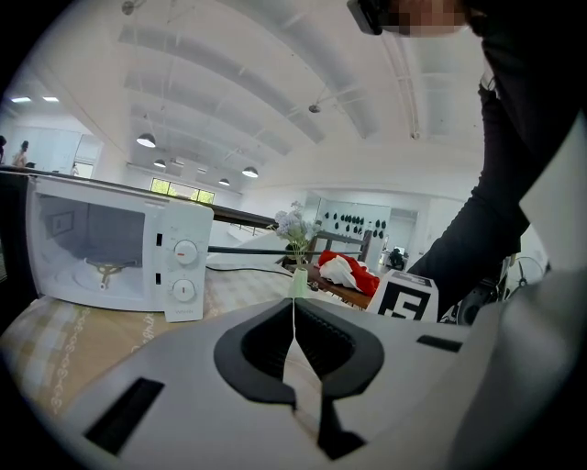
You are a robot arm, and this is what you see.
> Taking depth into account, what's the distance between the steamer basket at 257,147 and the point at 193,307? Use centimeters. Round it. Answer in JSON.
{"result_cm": null}
> quick q: the flower vase farther from cam than the point at 246,219? Answer in JSON.
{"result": false}
> Distance of the point at 272,131 from camera < 500 centimetres? Answer in JSON.
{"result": true}
